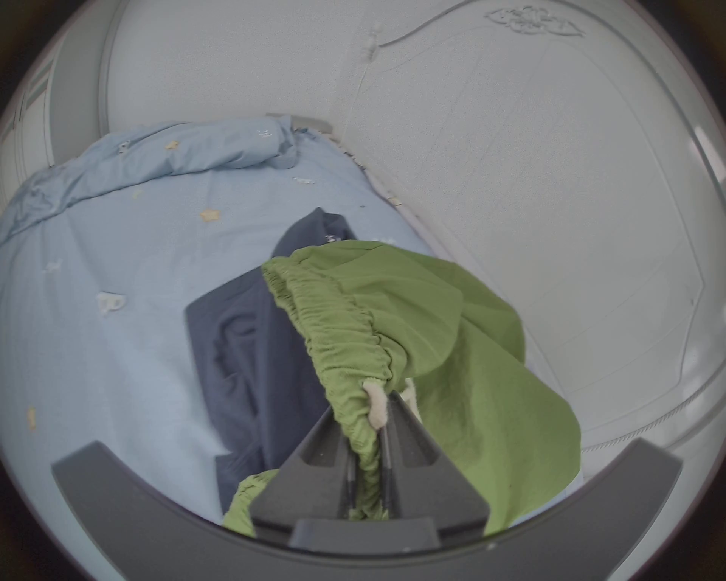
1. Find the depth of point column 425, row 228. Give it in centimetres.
43.1 centimetres.
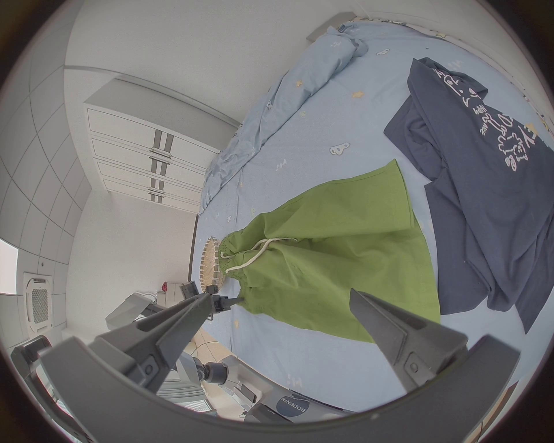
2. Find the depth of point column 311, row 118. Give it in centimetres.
43.2 centimetres.
